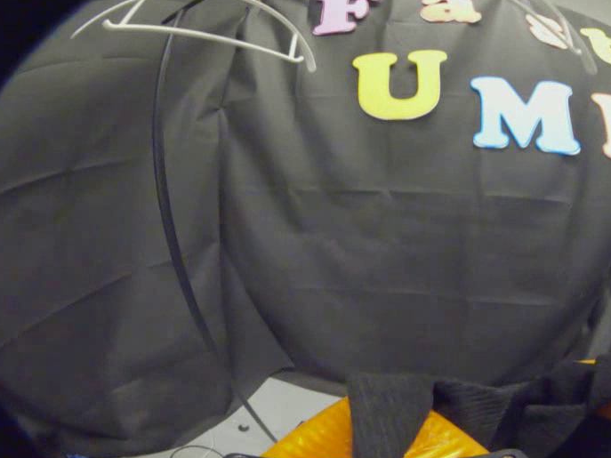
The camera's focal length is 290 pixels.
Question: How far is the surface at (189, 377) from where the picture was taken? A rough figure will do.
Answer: About 86 centimeters.

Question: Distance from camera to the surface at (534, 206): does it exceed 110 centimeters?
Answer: Nope.

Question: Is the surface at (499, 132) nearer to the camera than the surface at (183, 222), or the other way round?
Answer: The surface at (499, 132).

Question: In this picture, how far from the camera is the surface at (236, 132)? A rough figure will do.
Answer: About 104 centimeters.

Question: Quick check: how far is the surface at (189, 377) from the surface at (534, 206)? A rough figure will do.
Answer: About 130 centimeters.

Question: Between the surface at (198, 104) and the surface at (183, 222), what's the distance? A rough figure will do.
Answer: About 50 centimeters.

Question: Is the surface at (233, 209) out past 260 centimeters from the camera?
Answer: Nope.

